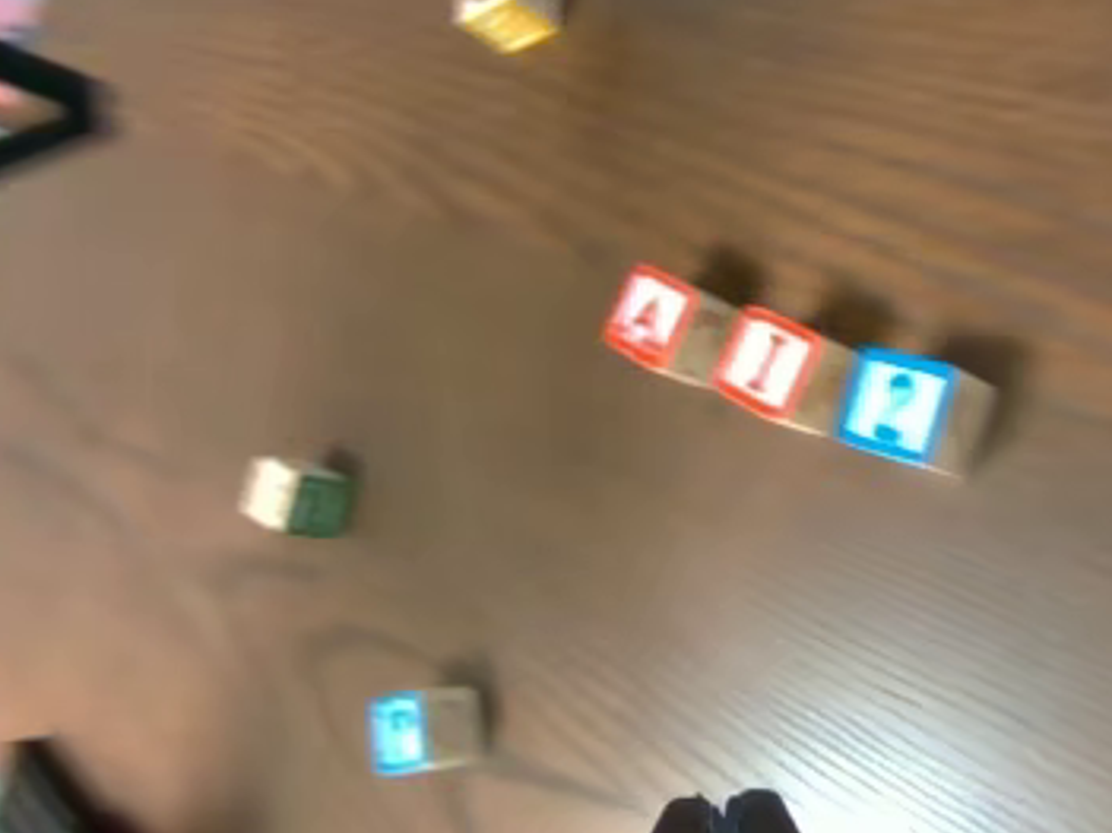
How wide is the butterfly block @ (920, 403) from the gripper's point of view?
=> about 3 cm
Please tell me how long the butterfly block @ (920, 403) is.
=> about 4 cm
